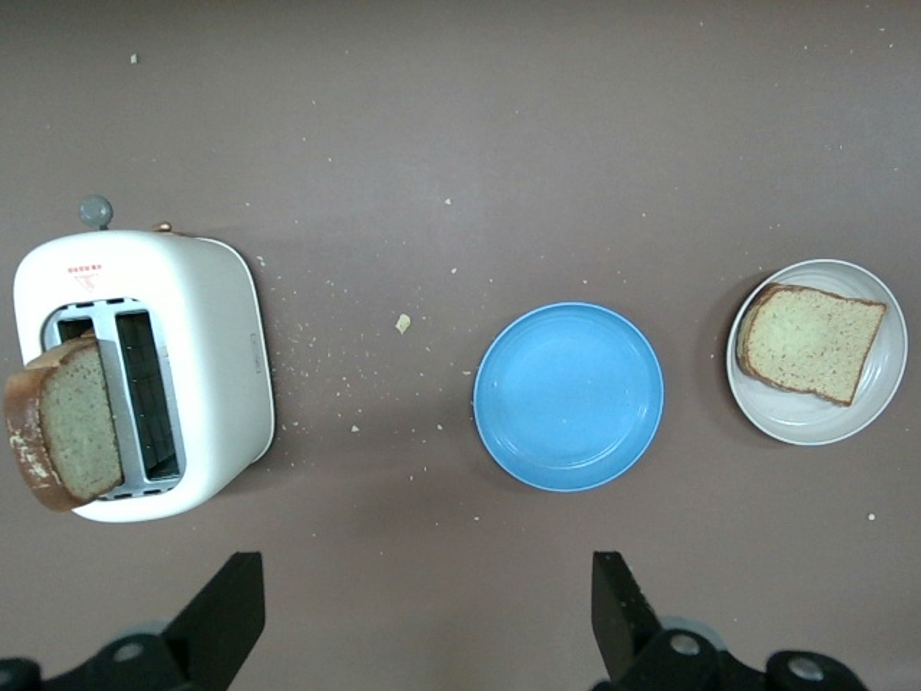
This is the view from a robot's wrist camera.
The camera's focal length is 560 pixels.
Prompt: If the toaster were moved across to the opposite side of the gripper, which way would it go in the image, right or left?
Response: Right

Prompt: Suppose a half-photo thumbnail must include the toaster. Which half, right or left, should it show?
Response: Left

